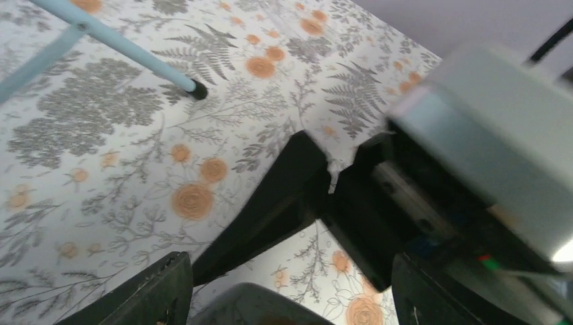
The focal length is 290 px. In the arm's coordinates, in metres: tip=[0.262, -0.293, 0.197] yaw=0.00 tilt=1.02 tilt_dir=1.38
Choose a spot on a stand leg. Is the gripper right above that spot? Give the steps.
Stand leg: pixel (74, 17)
Going straight down, the gripper lands at: (230, 313)
Offset right in the picture ≈ -0.136 m
Offset up in the picture ≈ 0.166 m
Picture right, in the arm's axes = (cos(yaw), sin(yaw)) = (cos(0.00), sin(0.00)) = (1.000, 0.000)
Picture up, in the arm's axes = (-sin(yaw), cos(yaw)) = (0.000, 1.000)
Move = offset right × picture right + offset up × picture up = -0.136 × (1.000, 0.000) + 0.166 × (0.000, 1.000) = (-0.136, 0.166) m
Target = tip + move = (0.262, -0.293) + (-0.136, 0.166) = (0.126, -0.127) m
Distance to move = √((-0.136)² + 0.166²) = 0.215 m
Lined up (within 0.02 m)? 0.215 ≥ 0.02, so no
